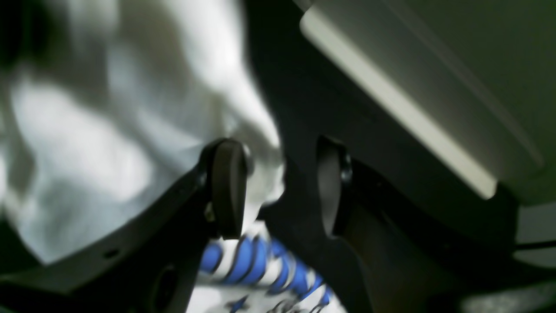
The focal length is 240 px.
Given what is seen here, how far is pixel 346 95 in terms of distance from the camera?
0.444 m

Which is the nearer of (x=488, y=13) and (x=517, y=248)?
(x=488, y=13)

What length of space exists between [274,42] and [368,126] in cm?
22.7

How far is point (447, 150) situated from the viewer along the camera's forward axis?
1.687 ft

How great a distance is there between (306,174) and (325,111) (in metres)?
0.124

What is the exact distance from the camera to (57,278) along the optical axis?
0.045 meters

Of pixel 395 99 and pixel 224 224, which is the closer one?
pixel 224 224

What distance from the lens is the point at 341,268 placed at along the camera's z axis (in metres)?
0.352

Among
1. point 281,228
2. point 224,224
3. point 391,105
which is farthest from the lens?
point 391,105

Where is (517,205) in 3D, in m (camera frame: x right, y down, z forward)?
(0.597, 0.121, 0.585)

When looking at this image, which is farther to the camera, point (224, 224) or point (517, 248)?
point (517, 248)

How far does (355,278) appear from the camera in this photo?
0.358 m

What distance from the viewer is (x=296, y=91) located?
15.72 inches

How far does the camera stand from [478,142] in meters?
0.495

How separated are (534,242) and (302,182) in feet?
2.181

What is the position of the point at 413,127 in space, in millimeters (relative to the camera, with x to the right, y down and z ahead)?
(280, -61, 492)

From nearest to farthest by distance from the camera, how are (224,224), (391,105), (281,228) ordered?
(224,224), (281,228), (391,105)

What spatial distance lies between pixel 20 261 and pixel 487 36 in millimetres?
640

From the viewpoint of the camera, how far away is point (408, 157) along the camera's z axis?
0.472 metres

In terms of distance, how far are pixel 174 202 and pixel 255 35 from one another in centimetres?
38.6

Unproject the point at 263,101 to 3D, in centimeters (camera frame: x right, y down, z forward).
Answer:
(-2.4, -8.5, 36.8)

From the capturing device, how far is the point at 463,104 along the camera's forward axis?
1.484ft

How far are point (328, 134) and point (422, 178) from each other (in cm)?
23.1
